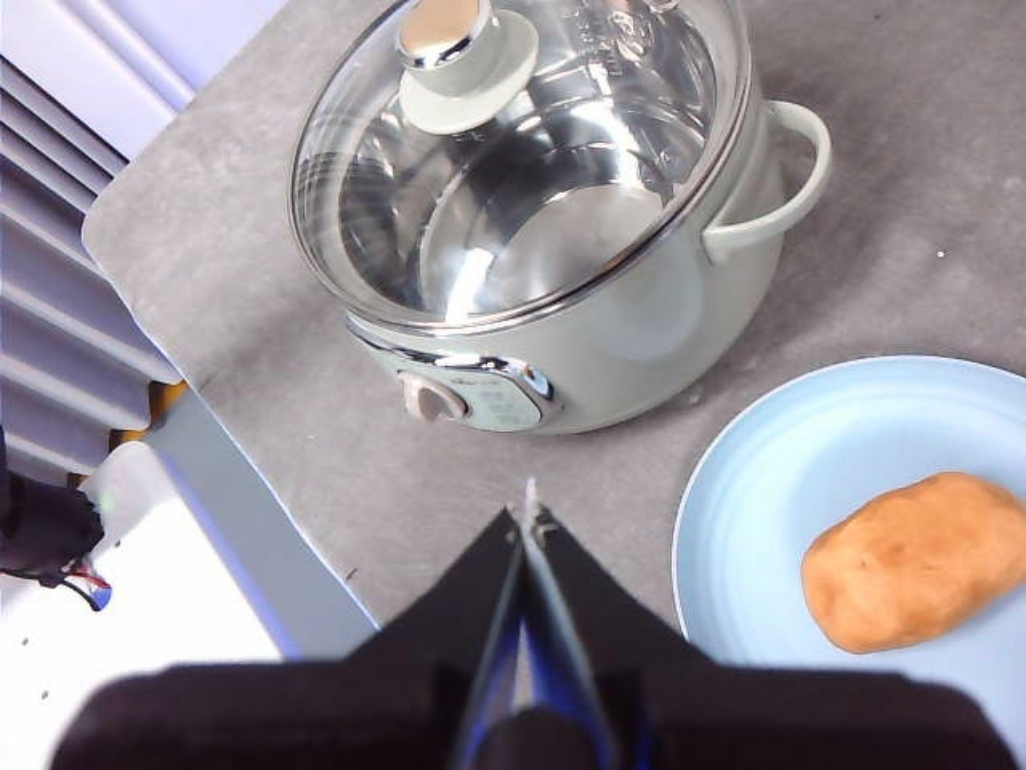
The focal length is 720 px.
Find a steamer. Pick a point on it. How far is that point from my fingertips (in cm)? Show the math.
Where the fingertips would meet: at (524, 522), depth ≈ 13.4 cm
Steamer: at (640, 323), depth ≈ 32.6 cm
Ahead = object depth - fingertip depth = 32.6 - 13.4 = 19.2 cm
Right of the fingertips ≈ 5.2 cm
Down from the fingertips ≈ -5.3 cm
Distance = √(ahead² + right² + down²) = √(19.2² + 5.2² + (-5.3)²) = 20.6 cm
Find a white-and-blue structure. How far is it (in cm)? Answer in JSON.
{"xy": [175, 530], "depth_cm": 53.8}
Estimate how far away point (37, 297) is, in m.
1.350
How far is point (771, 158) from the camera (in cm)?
32.5
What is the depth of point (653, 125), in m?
0.415
